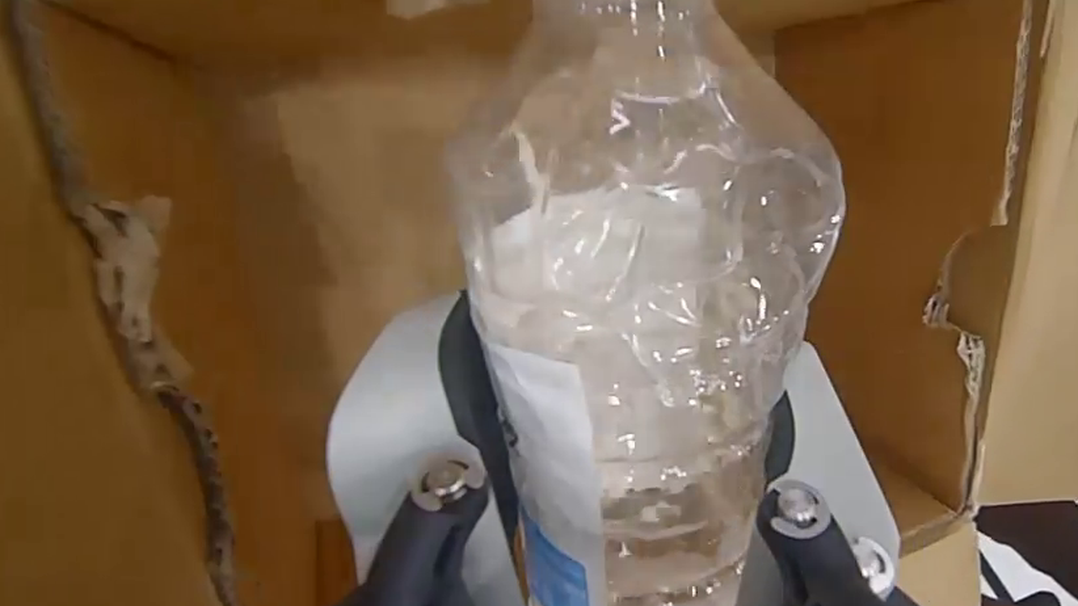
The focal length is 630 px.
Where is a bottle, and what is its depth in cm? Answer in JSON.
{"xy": [638, 277], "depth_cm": 8.7}
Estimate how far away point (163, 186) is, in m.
0.179
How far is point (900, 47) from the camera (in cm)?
25.8
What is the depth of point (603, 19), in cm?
8.2
